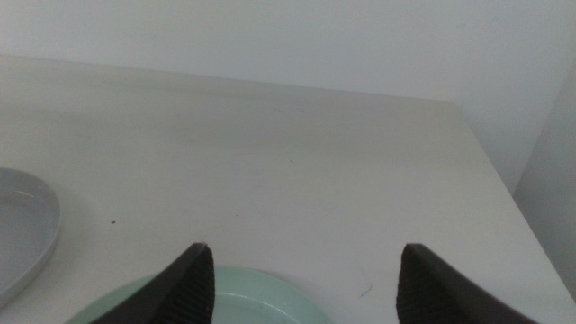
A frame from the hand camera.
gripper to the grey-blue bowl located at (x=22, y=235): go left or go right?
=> Horizontally, the grey-blue bowl located at (x=22, y=235) is offset from the gripper to the left.
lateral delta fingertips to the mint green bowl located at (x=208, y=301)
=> Relative to the jaws, the side-to-side position of the mint green bowl located at (x=208, y=301) is 28 millimeters left.
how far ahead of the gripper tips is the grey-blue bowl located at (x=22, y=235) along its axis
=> The axial distance from the jaws to the grey-blue bowl located at (x=22, y=235) is 183 millimeters.
